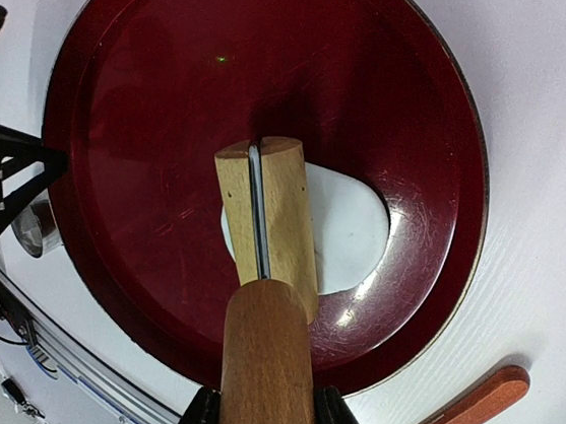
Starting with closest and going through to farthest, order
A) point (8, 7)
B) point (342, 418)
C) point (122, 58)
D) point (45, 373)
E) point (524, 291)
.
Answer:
1. point (342, 418)
2. point (524, 291)
3. point (122, 58)
4. point (8, 7)
5. point (45, 373)

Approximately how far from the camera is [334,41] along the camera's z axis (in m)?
0.153

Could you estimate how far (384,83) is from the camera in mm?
152

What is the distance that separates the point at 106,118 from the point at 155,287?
132mm

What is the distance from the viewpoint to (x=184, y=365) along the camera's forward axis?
25.6 cm

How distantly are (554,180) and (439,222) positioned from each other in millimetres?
65

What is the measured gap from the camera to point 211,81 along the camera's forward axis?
7.16 inches

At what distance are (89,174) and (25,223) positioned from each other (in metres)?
0.102

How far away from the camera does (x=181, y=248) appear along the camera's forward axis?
0.754 ft

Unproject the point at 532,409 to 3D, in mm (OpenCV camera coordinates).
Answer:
(178, 137, 176)

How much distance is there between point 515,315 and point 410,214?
9.1 cm

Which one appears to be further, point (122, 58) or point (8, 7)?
point (8, 7)

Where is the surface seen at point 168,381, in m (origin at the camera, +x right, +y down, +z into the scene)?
(-0.114, 0.169, 0.308)

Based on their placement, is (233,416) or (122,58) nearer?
(233,416)

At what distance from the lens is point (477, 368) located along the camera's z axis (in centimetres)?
18.4

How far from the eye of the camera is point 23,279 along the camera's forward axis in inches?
14.58

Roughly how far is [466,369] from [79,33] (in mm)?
335

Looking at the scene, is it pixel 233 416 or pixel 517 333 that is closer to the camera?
pixel 233 416

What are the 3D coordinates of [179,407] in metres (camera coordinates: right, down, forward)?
(-0.110, 0.208, 0.322)

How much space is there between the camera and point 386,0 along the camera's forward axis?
0.134m

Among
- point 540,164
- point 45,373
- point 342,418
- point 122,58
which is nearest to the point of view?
point 342,418

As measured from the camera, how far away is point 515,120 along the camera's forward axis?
13.6cm

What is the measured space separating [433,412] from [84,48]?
35.1 centimetres
